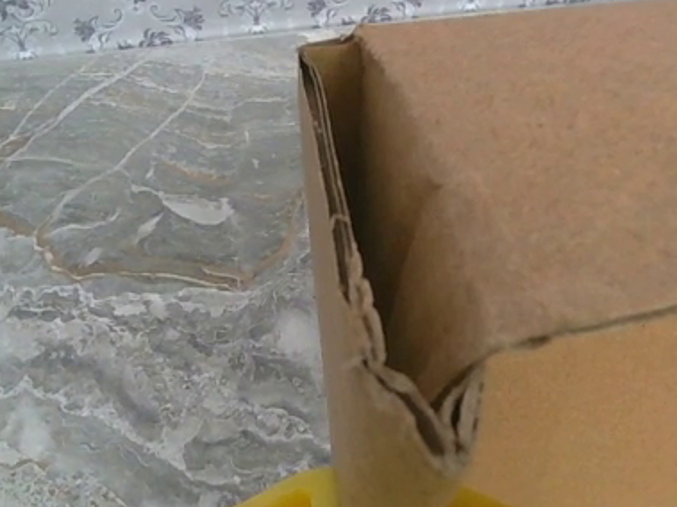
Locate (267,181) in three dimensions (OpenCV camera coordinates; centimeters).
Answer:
(-2.9, -2.9, 28.6)

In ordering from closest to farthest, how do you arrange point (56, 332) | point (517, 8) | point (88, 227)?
point (56, 332)
point (88, 227)
point (517, 8)

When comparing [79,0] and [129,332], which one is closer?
[129,332]

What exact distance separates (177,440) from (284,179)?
11.3 centimetres

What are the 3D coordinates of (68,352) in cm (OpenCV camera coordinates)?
(-9.2, 3.4, 24.1)

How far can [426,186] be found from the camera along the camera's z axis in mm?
74

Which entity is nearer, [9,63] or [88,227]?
[88,227]

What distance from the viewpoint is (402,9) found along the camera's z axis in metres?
0.37

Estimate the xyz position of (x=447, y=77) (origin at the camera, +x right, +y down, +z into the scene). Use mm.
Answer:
(14, -22, 87)

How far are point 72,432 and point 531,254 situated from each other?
0.655 ft

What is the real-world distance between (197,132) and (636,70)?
0.24 metres

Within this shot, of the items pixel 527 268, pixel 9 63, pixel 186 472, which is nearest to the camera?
pixel 527 268

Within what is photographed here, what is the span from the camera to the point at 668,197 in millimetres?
67

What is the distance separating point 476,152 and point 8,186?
0.840 ft

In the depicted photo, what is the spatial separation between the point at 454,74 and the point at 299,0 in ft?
0.95

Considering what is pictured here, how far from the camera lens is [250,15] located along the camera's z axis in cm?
35.7

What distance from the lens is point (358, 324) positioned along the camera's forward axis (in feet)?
0.21

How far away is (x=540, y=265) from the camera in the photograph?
0.200ft

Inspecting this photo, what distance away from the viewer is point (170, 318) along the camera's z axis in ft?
0.82

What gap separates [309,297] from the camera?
0.831 ft

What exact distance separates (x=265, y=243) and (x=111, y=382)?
7.5 centimetres

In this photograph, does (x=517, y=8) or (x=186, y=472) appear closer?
(x=186, y=472)

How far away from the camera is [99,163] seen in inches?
11.45
